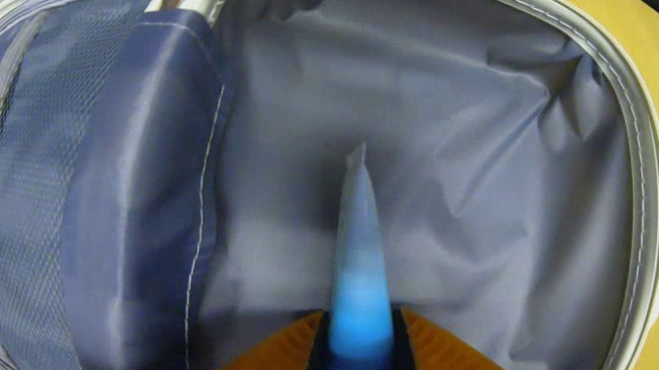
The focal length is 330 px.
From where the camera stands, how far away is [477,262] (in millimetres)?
152

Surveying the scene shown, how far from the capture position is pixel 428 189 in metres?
0.156

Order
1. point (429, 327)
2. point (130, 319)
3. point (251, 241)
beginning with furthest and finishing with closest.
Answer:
point (251, 241)
point (429, 327)
point (130, 319)

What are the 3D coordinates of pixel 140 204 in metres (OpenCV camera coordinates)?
(-0.061, 0.007, 0.091)

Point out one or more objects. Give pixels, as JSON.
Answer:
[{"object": "open suitcase", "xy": [637, 146]}, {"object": "blue tube", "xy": [357, 257]}]

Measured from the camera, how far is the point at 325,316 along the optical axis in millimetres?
134

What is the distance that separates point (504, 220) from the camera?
0.155 m

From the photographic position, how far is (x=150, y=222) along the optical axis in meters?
0.095

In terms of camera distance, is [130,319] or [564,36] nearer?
[130,319]

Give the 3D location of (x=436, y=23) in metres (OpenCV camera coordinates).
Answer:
(0.056, -0.101, 0.148)

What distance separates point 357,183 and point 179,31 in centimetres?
10.2

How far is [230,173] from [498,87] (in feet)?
0.516

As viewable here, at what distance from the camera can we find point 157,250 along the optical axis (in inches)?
3.84

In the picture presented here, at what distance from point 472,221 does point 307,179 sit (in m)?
0.089

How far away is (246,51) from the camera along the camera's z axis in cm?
14.4

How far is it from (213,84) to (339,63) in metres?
0.069

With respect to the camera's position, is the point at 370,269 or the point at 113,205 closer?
the point at 113,205

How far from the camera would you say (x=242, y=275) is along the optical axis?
0.467 ft
